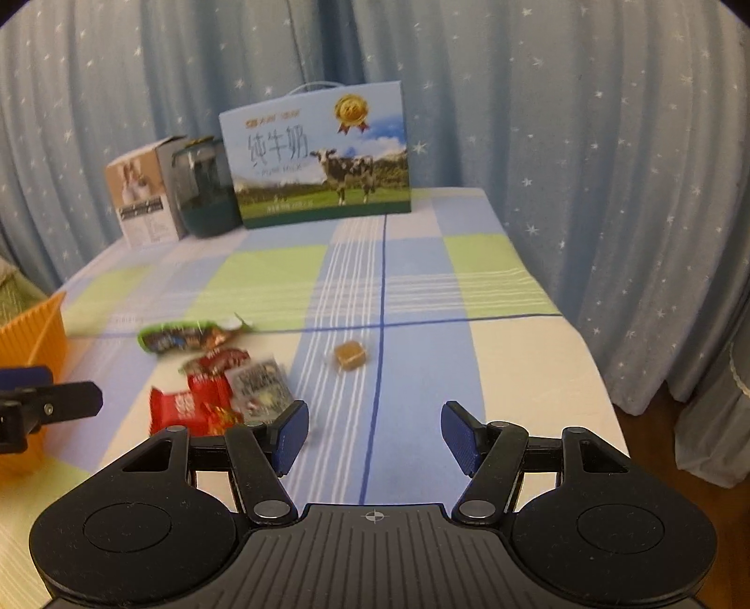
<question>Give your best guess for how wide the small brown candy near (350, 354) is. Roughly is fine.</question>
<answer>1in</answer>
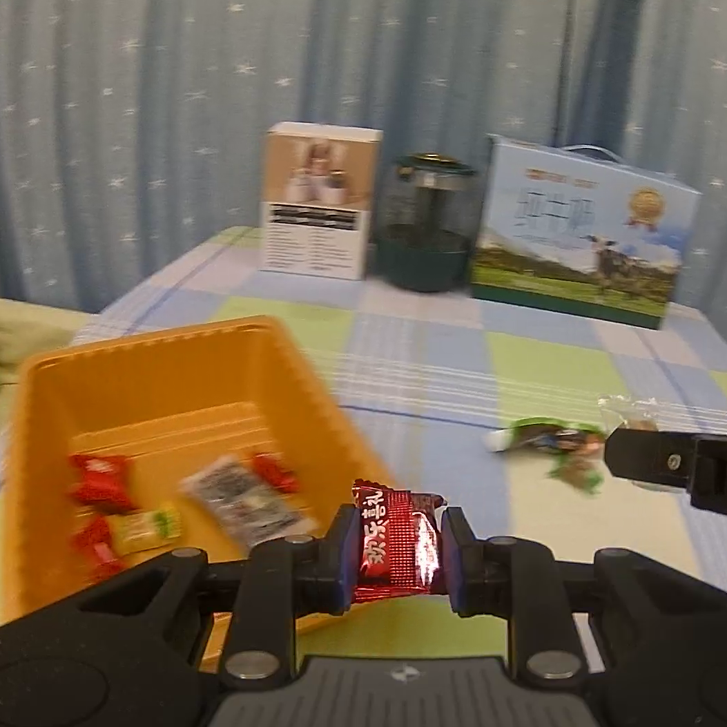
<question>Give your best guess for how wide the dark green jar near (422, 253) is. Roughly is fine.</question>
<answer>4in</answer>
